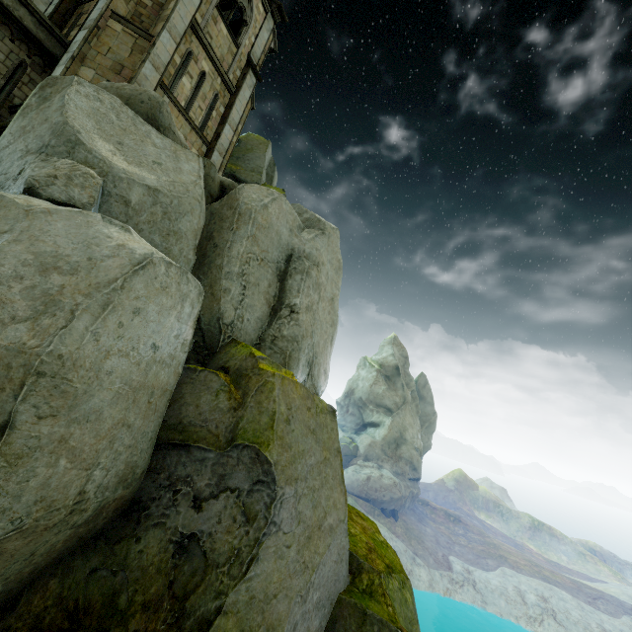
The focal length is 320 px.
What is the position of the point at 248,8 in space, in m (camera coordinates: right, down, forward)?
(-3.59, -16.31, 16.75)

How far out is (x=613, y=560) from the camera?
2344 inches

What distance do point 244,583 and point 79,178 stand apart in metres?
8.64

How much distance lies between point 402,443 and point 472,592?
19194 mm

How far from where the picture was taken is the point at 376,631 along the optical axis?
733 cm

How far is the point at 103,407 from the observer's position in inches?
199

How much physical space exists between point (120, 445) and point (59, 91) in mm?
8840

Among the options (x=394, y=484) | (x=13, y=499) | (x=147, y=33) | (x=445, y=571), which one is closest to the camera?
(x=13, y=499)

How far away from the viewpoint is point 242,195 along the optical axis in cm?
1131

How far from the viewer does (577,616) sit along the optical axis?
34.0m

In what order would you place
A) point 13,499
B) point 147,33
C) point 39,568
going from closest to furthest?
point 13,499 < point 39,568 < point 147,33

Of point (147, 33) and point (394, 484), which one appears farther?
point (394, 484)

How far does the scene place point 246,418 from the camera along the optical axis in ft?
24.8

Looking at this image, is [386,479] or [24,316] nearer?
[24,316]

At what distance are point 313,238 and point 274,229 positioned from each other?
2988mm

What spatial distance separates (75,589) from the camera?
5441mm

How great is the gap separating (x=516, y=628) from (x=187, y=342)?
47.3 meters

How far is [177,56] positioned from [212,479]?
1628 cm

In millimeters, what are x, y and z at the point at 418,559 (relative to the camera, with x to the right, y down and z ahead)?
(12230, 29127, 37812)

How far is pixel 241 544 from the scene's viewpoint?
6441mm

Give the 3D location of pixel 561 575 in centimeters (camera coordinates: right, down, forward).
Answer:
(3281, 3466, 4225)

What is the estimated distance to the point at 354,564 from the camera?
8852mm

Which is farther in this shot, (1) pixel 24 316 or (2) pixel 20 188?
(2) pixel 20 188
